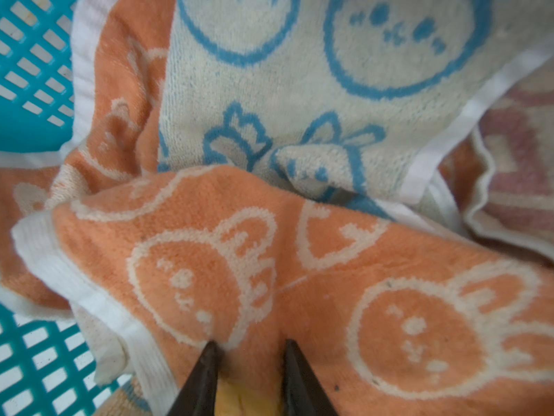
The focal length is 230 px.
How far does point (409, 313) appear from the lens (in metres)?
0.089

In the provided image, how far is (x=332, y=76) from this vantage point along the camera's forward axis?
0.104 meters

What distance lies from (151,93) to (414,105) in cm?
14.1

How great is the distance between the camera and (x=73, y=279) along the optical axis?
0.072 meters

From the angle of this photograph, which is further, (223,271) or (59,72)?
(59,72)

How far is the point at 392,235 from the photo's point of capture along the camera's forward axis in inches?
3.64

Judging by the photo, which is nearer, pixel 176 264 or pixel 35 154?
pixel 176 264

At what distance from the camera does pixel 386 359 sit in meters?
0.090

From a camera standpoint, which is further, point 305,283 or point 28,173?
point 28,173

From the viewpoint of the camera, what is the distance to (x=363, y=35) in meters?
0.092

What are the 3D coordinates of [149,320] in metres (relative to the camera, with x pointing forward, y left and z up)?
(0.076, 0.046, -0.037)

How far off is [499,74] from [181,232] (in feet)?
0.386

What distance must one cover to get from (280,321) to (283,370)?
0.015 metres

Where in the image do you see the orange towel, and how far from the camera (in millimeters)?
[319,288], 93 millimeters

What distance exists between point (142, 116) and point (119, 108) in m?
0.016

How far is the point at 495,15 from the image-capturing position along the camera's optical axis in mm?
75

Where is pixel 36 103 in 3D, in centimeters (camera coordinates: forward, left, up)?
(13.1, 14.9, 6.1)

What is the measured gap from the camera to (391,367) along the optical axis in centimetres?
9.0
